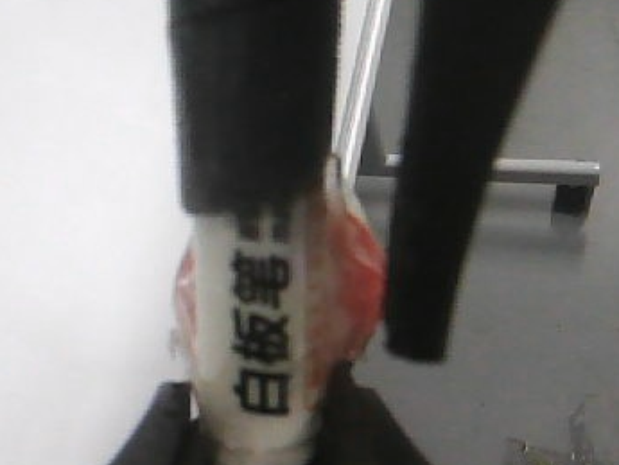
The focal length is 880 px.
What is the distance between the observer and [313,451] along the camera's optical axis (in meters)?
0.108

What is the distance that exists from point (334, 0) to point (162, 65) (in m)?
0.352

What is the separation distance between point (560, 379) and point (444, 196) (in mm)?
1173

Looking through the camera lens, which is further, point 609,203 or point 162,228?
point 609,203

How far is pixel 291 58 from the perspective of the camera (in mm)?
79

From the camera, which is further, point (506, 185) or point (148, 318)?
point (506, 185)

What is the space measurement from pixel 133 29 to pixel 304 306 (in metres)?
0.341

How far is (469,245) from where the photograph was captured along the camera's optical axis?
4.75 inches

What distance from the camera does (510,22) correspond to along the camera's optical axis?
0.064 m

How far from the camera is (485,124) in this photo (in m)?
0.072

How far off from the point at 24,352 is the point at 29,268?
3.4 cm

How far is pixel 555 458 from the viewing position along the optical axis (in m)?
1.150

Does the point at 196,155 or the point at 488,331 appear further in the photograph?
the point at 488,331

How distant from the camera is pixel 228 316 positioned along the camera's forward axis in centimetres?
9.5

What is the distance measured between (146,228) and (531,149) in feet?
3.738

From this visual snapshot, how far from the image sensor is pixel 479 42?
2.55 inches

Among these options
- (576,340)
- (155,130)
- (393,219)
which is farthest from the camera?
(576,340)

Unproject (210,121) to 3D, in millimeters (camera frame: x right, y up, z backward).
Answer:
(-9, 10, -80)

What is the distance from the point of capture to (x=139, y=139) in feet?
1.322

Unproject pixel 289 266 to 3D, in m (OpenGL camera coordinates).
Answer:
(-0.002, -0.004, -0.092)

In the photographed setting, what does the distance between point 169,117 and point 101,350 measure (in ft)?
0.386

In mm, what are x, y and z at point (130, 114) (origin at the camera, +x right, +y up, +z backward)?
(-82, 54, -401)

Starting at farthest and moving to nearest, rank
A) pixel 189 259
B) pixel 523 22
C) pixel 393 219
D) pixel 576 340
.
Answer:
1. pixel 576 340
2. pixel 393 219
3. pixel 189 259
4. pixel 523 22
